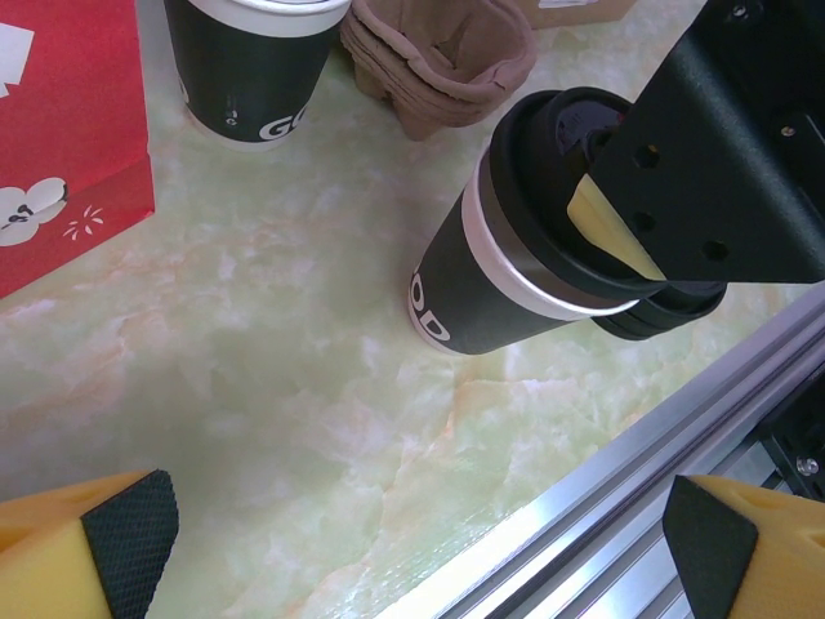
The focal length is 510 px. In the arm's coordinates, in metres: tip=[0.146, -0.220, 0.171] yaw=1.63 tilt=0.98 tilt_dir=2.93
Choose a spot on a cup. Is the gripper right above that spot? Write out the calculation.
Cup: at (250, 57)
Where the gripper would land: (290, 503)
Error right in the picture ≈ -0.049 m
Error up in the picture ≈ 0.170 m
Picture right, in the arm's axes = (cos(yaw), sin(yaw)) = (cos(1.63), sin(1.63)) = (-0.059, 0.998)
Picture up, in the arm's axes = (-sin(yaw), cos(yaw)) = (-0.998, -0.059)
Move = error right × picture right + error up × picture up = -0.049 × (-0.059, 0.998) + 0.170 × (-0.998, -0.059) = (-0.167, -0.059) m
Goal = tip + move = (0.146, -0.220) + (-0.167, -0.059) = (-0.021, -0.279) m
Distance to move = √((-0.167)² + (-0.059)²) = 0.177 m
Lined up (within 0.02 m)? 0.177 ≥ 0.02, so no
